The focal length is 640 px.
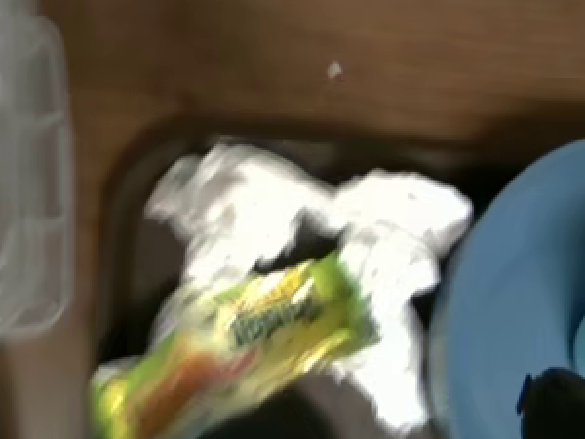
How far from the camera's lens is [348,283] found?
0.272m

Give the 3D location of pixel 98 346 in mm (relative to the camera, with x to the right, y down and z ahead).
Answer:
(-83, 54, 266)

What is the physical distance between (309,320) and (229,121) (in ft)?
0.327

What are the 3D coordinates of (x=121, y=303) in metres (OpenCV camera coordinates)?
(-0.074, 0.036, 0.270)

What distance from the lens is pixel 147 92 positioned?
0.289m

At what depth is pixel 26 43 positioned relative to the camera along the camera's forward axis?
10.72 inches

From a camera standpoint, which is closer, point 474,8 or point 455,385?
point 455,385

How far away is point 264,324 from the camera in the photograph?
27.5cm

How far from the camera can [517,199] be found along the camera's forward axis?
298 mm

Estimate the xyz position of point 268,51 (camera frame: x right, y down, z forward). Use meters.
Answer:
(-0.013, -0.083, 0.309)

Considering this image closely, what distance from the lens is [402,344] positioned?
0.284 metres

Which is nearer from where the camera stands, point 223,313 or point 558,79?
point 223,313

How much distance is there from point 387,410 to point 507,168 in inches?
5.20

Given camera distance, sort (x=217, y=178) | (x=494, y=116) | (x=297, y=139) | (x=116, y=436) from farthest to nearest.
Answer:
(x=494, y=116) → (x=297, y=139) → (x=217, y=178) → (x=116, y=436)

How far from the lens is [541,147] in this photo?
344mm

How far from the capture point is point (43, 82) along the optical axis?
0.273 m

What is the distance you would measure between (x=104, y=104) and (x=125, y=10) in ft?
0.158

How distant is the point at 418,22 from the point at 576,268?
0.484 feet

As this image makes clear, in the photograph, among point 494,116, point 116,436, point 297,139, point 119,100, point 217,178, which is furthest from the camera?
point 494,116

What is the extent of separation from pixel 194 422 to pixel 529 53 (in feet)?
0.842

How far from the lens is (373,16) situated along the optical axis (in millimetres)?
328

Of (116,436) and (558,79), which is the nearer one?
(116,436)

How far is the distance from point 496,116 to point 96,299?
221 millimetres
